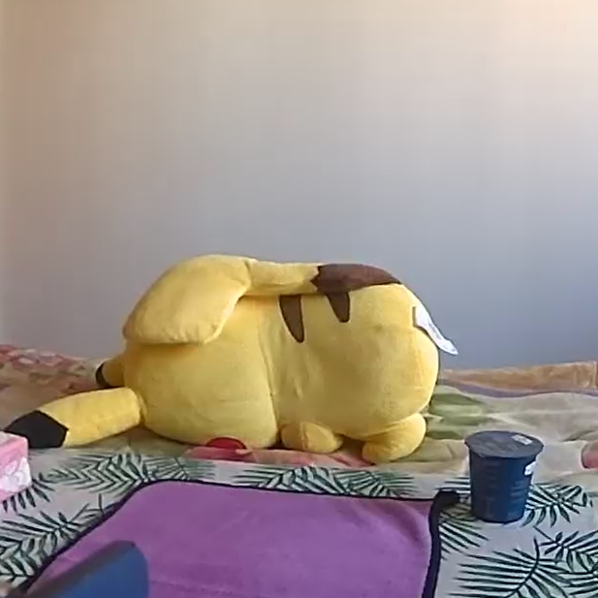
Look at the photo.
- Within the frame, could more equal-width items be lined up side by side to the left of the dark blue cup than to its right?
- yes
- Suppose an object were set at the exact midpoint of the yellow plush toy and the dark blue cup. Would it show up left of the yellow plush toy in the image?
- no
